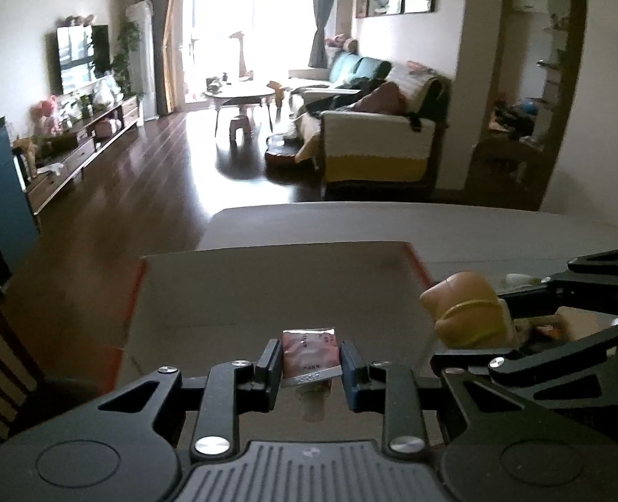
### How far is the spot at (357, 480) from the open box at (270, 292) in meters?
0.31 m

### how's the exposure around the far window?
Blown out, very bright

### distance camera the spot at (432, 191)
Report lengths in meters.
2.10 m

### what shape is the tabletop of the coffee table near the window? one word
Round

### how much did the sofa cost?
Can't tell from a photo

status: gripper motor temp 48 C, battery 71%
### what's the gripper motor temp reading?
The gripper motor temp is 48 C.

